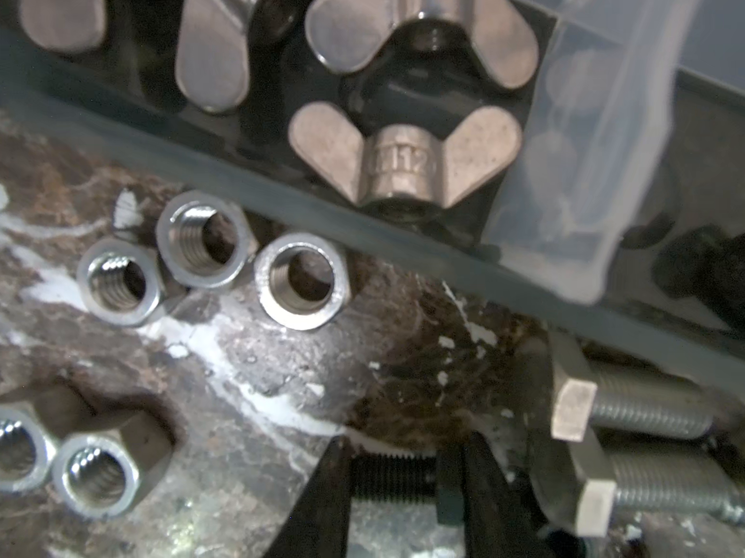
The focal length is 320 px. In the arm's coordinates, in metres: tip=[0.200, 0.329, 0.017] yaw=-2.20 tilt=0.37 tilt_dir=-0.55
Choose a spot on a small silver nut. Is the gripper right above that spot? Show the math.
Small silver nut: pixel (112, 459)
Spot straight below the gripper: (404, 452)
Error right in the image ~ -0.087 m
Error up in the image ~ -0.003 m
Image right, in the arm's axes = (cos(yaw), sin(yaw)) = (cos(-2.20), sin(-2.20)) = (-0.589, -0.808)
Image up, in the arm's axes = (-sin(yaw), cos(yaw)) = (0.808, -0.589)
Move = error right * image right + error up * image up = -0.087 * (-0.589, -0.808) + (-0.003) * (0.808, -0.589) = (0.049, 0.072) m
Goal = tip + move = (0.200, 0.329) + (0.049, 0.072) = (0.249, 0.401) m
Distance to move = sqrt(0.049**2 + 0.072**2) = 0.087 m
Lined up (within 0.02 m)? 0.087 >= 0.02, so no
